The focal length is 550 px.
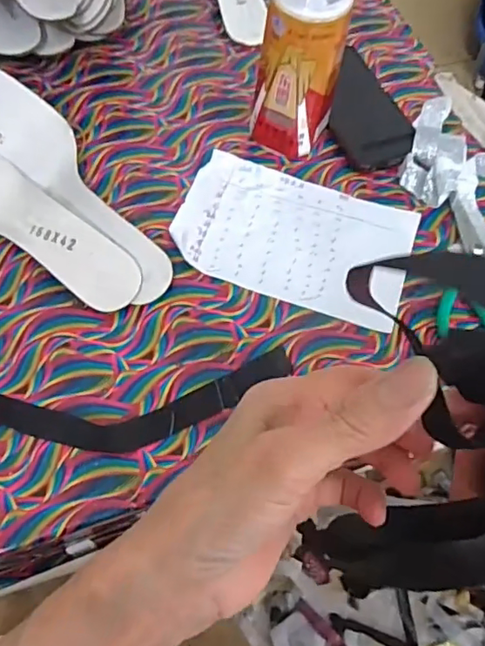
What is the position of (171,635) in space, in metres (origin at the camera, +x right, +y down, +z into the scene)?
(-0.027, 0.120, 0.203)

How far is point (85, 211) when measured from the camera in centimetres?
47.3

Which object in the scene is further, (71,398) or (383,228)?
(383,228)

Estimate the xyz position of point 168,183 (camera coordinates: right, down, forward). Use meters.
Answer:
(-0.071, -0.133, 0.523)

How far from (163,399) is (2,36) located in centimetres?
40.5

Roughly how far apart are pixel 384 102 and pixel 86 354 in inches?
15.76

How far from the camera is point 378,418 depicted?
7.54 inches

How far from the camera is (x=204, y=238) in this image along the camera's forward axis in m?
0.490

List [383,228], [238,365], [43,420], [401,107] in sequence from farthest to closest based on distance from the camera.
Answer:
[401,107], [383,228], [238,365], [43,420]

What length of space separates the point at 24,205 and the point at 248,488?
1.238ft

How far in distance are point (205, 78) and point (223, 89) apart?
0.084ft

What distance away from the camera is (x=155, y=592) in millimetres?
193

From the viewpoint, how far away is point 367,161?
543mm

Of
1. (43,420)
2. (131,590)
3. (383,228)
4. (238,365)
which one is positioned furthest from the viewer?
(383,228)

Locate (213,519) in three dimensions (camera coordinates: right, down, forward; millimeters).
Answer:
(-10, 69, 189)

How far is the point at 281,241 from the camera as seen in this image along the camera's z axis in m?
0.498

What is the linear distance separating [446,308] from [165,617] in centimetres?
36.1

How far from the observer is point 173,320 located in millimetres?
451

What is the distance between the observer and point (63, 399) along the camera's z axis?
415mm

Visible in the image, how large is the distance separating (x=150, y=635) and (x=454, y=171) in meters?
0.463

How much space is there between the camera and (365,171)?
1.779ft

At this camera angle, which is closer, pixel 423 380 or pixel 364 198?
pixel 423 380

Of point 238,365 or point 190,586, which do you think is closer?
point 190,586
